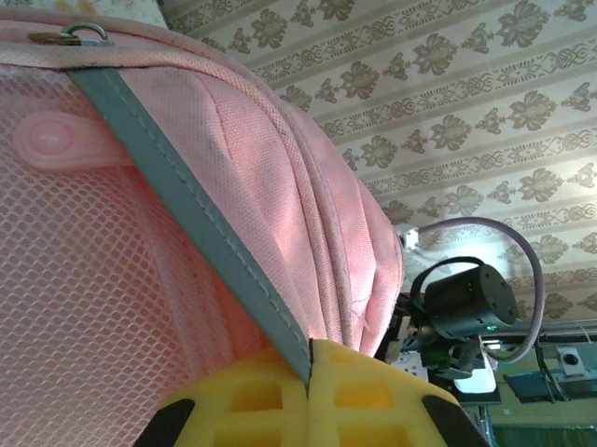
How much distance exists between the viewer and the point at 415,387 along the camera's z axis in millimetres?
66

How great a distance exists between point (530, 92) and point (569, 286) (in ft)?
1.334

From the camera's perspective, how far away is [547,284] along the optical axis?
0.750 meters

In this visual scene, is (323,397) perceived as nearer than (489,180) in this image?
Yes

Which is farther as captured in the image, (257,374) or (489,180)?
(489,180)

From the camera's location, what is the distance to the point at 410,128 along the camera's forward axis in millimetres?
690

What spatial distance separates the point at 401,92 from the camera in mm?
667

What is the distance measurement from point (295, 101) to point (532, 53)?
415 mm

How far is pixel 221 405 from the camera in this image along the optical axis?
63 millimetres

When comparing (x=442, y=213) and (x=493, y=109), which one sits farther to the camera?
(x=442, y=213)

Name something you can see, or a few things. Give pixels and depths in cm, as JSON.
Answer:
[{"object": "grey trim strip", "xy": [187, 214], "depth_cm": 7.9}]

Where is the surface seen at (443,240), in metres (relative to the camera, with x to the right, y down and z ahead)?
(0.301, 0.035, 0.769)

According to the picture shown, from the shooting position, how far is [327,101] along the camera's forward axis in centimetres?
70.6

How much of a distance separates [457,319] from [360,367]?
28.5 cm

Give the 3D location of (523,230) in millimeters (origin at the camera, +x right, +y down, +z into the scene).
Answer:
(442, 13, 717)

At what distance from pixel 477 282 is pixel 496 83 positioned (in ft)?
1.540

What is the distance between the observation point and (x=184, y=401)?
6.3 centimetres

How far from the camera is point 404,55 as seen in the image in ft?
2.099
